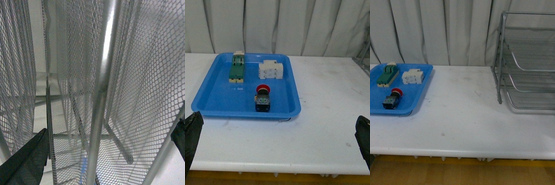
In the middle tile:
(1) Quick one: fingertip distance to the button @ 262,98? Roughly is fine. Don't use digits.
Solution: Thirty-seven centimetres
